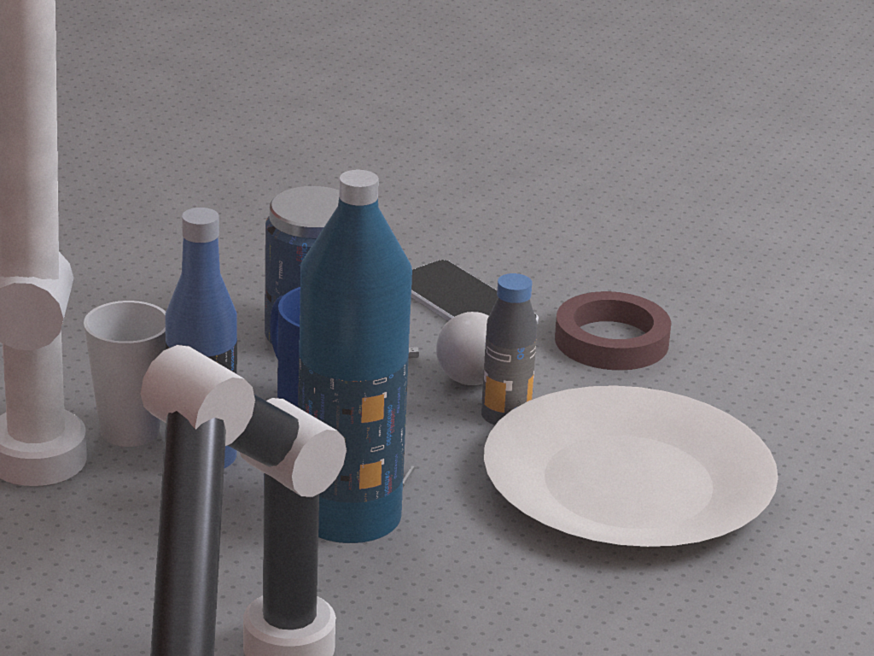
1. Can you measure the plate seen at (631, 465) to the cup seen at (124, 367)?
0.44 m
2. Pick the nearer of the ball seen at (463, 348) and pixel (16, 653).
pixel (16, 653)
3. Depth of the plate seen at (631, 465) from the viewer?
2.06 m
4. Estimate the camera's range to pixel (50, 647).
1.81 m
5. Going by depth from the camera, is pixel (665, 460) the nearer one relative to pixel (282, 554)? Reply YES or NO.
NO
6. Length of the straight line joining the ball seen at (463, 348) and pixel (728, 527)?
0.32 m
